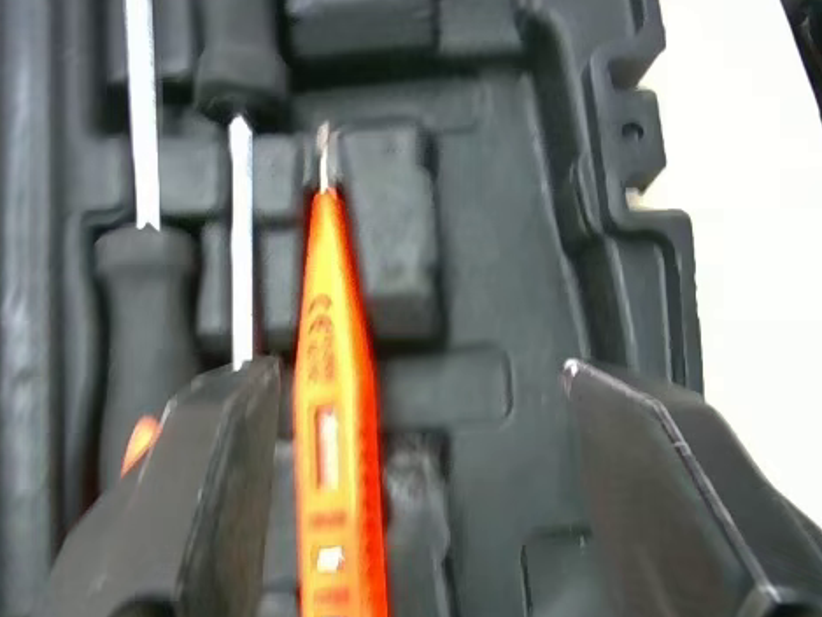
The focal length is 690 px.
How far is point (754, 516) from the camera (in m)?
0.062
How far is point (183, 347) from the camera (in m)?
0.159
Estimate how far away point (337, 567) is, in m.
0.145
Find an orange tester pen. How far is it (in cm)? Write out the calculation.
Location: (328, 495)
Opposite edges: (293, 401), (379, 398)
Size in pixels = sqrt((379 - 293)^2 + (401 - 398)^2) = 86 px
Real size: about 1.9 cm
Depth = focal length * real size / size in pixels = 690 * 1.9 / 86 = 15.2 cm
